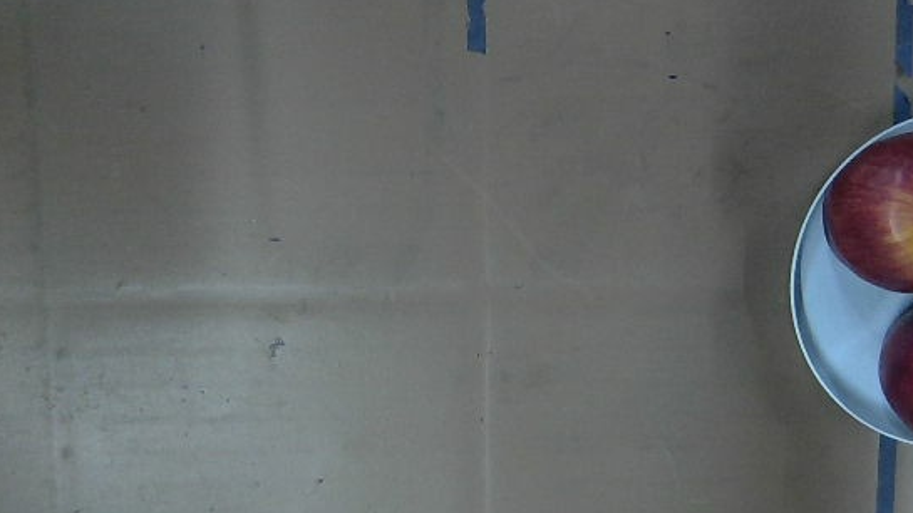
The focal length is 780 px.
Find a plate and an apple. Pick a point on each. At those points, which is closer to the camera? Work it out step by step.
Plate: pixel (841, 314), depth ~ 42.5 cm
Apple: pixel (902, 212), depth ~ 35.9 cm
Compare the depths: 35.9 < 42.5
Closer to the camera: apple
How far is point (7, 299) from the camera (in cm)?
44.3
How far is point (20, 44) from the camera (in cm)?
42.8
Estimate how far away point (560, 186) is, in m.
0.431
